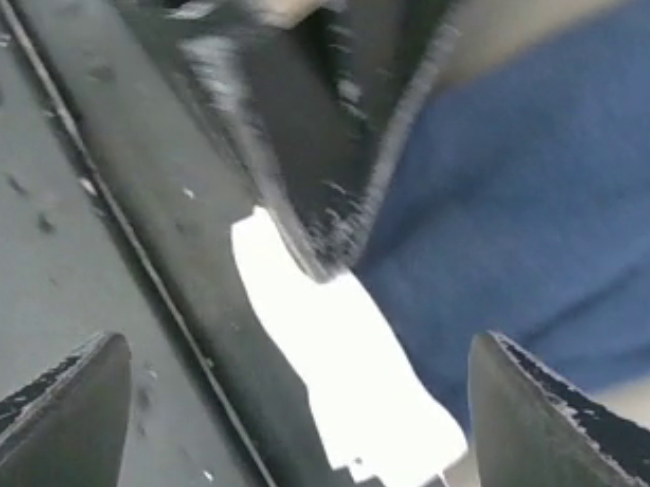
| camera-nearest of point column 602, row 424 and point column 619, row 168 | Point column 602, row 424 |
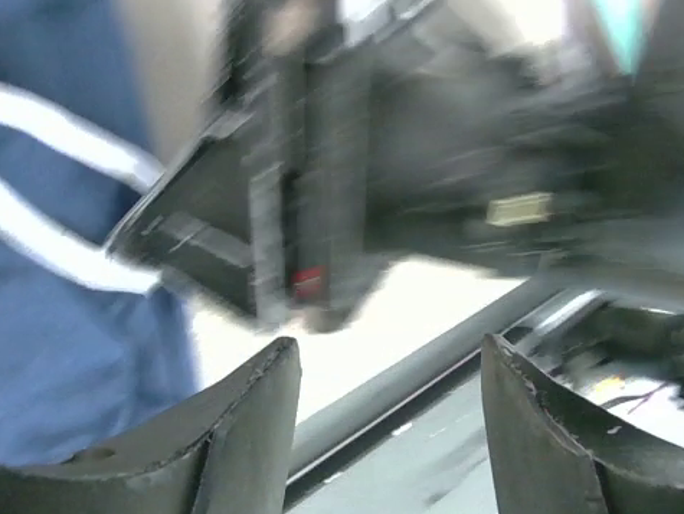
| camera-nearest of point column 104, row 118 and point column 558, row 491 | Point column 558, row 491 |
